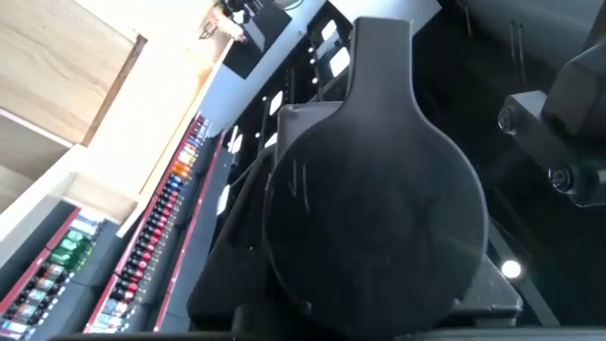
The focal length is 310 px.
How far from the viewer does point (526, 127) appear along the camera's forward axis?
0.26 meters

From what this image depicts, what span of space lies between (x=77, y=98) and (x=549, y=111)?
0.78 metres

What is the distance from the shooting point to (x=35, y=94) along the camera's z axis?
626mm

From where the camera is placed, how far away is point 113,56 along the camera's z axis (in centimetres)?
59.4

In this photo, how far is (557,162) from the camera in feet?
0.74

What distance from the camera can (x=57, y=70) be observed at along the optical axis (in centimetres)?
60.5

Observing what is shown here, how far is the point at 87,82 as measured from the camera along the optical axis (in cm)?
62.2

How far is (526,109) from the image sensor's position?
0.25 metres

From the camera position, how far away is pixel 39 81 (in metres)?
0.62

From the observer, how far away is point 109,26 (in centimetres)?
56.5

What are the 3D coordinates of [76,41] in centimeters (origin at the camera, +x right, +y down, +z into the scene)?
(-42.3, -23.8, 57.6)

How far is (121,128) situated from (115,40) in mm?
406

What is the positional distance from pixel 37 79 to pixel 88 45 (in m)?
0.14

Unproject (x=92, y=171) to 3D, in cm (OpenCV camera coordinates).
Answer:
(-52.1, 0.9, 76.6)

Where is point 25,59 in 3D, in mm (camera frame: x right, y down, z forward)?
(-530, -209, 590)
